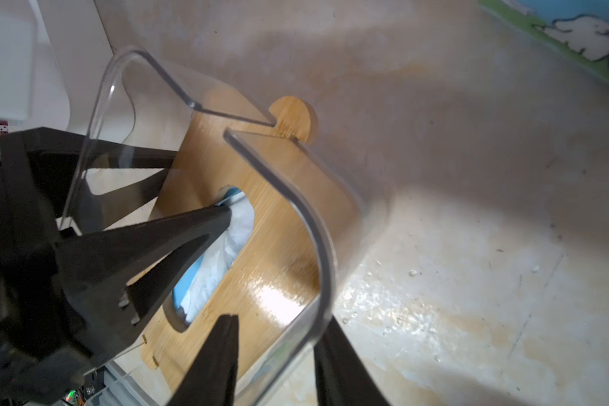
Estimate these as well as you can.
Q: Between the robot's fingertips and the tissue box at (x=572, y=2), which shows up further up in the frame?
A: The tissue box at (x=572, y=2)
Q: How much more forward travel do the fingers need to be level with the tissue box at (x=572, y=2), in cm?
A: 3.6 centimetres
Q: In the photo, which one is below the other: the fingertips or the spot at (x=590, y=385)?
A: The spot at (x=590, y=385)
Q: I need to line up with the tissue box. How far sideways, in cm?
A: 9.4 centimetres right
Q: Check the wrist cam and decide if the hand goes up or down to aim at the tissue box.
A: Up
